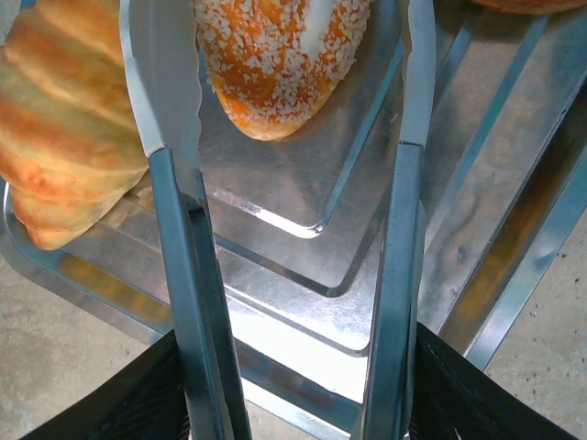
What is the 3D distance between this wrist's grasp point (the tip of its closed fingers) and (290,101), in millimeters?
79

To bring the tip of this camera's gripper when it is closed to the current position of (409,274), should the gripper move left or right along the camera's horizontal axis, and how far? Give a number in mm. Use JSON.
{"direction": "right", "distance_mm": 23}

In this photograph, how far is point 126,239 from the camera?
190 millimetres

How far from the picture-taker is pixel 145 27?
0.098 m

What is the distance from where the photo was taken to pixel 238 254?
0.579 ft

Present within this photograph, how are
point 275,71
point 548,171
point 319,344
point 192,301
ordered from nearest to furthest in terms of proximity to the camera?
point 192,301 < point 275,71 < point 548,171 < point 319,344

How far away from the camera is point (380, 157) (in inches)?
6.08

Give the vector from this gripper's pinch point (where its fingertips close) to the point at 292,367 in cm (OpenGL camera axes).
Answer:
(-0.2, -4.2, -8.4)

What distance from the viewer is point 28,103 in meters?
0.134

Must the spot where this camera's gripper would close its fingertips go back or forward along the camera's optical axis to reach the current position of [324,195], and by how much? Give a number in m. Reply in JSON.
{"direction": "forward", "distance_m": 0.067}

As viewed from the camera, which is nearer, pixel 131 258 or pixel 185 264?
pixel 185 264

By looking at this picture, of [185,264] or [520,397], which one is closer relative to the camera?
[185,264]

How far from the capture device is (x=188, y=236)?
0.268 ft

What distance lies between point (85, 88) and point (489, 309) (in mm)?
186

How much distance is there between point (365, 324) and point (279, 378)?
0.053 m

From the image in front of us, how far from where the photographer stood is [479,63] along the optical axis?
14.0 centimetres

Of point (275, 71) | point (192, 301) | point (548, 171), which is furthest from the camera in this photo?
point (548, 171)

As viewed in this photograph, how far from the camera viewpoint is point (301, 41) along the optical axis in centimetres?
11.4

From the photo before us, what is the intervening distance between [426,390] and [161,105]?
3.65 inches

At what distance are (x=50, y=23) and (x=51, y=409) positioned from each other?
0.732 feet

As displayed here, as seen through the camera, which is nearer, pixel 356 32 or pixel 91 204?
pixel 356 32

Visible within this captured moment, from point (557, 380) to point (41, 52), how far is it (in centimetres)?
24.7

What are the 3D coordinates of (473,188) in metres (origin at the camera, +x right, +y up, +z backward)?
(0.074, 0.012, -0.148)

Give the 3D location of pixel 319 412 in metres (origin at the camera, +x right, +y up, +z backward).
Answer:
(0.013, -0.098, -0.179)

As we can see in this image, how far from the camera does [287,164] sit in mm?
164

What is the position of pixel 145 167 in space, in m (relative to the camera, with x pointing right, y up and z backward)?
(-0.064, 0.022, -0.156)

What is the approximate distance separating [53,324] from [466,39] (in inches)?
10.28
